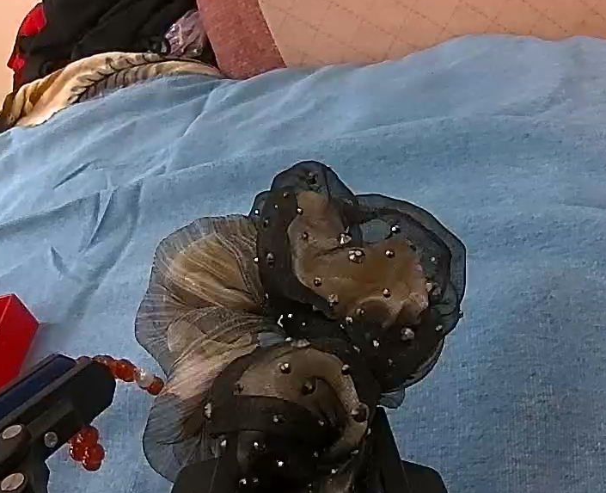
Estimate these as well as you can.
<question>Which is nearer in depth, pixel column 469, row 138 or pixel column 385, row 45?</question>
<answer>Pixel column 469, row 138</answer>
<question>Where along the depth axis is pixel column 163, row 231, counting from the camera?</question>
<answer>14.1 inches</answer>
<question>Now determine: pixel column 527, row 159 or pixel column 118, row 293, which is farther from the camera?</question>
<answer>Pixel column 118, row 293</answer>
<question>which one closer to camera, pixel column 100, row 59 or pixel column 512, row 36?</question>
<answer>Pixel column 512, row 36</answer>
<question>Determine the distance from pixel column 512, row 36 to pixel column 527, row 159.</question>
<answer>7.9 inches</answer>
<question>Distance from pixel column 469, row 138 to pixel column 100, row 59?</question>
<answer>19.6 inches</answer>
